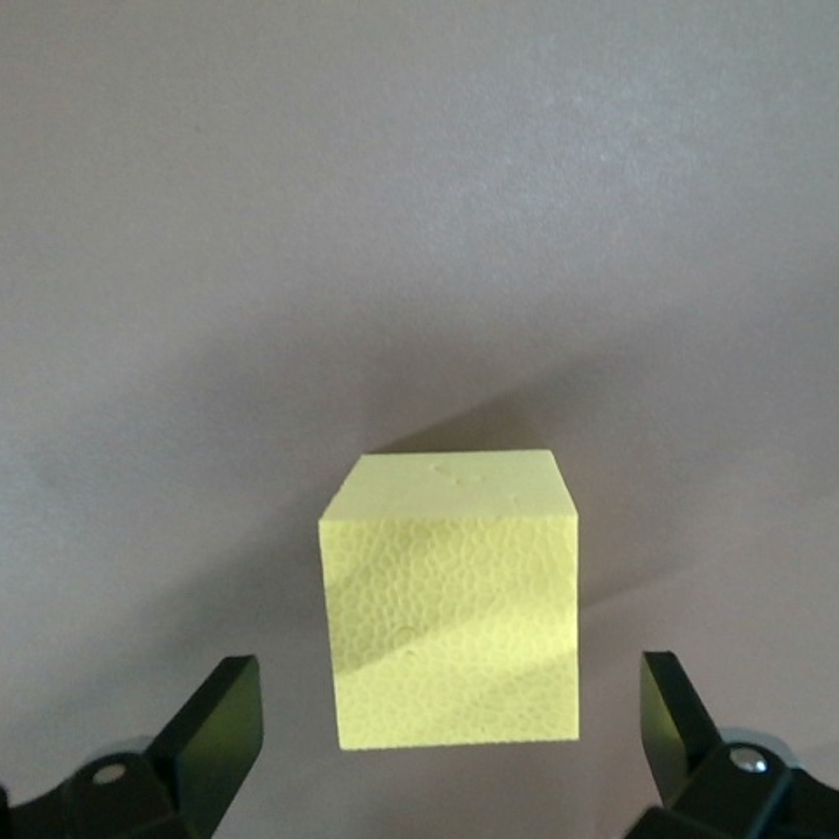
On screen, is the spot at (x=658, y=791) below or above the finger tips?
below
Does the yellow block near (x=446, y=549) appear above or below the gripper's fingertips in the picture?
above
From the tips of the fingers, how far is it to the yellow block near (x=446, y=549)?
30 mm
